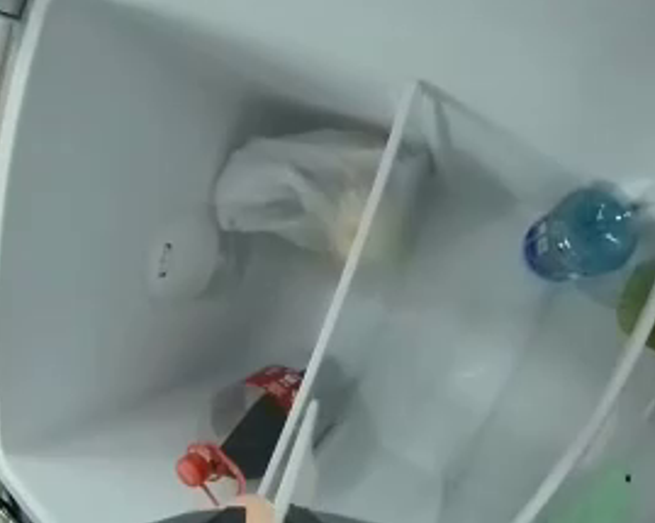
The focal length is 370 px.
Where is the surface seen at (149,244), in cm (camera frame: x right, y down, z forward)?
(-18.1, -2.3, 35.5)

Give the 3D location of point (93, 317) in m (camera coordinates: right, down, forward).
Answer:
(-0.229, 0.048, 0.314)

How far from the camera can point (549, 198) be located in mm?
398

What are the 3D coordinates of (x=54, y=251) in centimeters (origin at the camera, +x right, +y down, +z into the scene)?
(-22.6, -1.7, 26.0)

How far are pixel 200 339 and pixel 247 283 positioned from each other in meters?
0.109

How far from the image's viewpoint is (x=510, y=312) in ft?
1.596

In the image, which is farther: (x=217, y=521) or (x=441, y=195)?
(x=441, y=195)

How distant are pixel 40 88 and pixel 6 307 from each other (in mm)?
173

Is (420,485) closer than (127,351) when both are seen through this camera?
No

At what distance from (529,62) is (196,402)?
0.509 metres

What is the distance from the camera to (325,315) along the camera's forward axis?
55.8 cm

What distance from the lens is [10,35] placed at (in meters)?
0.870

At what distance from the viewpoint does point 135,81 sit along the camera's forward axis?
0.933 ft

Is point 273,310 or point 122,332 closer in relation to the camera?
point 122,332

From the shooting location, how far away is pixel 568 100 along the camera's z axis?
204 millimetres

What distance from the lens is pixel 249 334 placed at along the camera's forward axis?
60.0 centimetres

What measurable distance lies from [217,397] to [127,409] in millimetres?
130

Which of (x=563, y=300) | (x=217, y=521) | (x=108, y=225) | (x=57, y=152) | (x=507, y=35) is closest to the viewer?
(x=217, y=521)

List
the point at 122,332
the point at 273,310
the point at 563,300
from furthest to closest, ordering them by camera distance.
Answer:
1. the point at 273,310
2. the point at 563,300
3. the point at 122,332

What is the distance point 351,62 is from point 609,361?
47.8 cm

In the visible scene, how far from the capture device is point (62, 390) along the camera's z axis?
0.966 feet

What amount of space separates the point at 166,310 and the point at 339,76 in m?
0.310

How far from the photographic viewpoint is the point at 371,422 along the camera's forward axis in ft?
1.802
